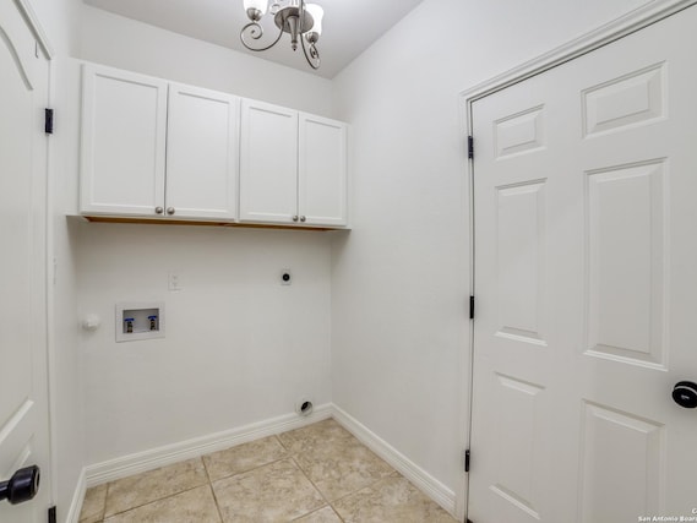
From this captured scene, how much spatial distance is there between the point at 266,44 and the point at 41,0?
55.1 inches

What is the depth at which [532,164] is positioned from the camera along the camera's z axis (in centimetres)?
146

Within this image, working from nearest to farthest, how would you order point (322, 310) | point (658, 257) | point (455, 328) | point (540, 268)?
point (658, 257)
point (540, 268)
point (455, 328)
point (322, 310)

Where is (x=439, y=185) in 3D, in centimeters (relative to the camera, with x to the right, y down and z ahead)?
(50, -42, 189)

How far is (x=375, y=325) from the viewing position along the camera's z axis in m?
2.40

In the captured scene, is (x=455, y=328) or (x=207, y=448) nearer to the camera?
(x=455, y=328)

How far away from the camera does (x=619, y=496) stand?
123cm

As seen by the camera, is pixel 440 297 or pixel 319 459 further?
pixel 319 459

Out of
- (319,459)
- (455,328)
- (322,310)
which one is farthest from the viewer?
(322,310)

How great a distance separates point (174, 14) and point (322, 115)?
3.83ft

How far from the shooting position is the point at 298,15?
1.48m

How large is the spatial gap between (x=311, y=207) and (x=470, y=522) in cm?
202

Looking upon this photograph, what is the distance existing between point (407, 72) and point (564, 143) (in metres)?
1.13

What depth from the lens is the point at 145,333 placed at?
221cm

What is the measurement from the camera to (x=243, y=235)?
251 cm

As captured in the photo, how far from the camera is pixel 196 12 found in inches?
82.4

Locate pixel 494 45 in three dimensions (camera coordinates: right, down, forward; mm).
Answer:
(679, -1003, 1602)

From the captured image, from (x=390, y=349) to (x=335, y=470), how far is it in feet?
2.72

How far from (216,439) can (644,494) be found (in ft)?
7.65

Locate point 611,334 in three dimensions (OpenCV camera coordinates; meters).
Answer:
(0.95, 0.27, 1.24)

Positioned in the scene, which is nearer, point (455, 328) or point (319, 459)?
point (455, 328)

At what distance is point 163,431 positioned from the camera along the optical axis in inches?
89.2

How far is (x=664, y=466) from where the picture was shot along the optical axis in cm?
113
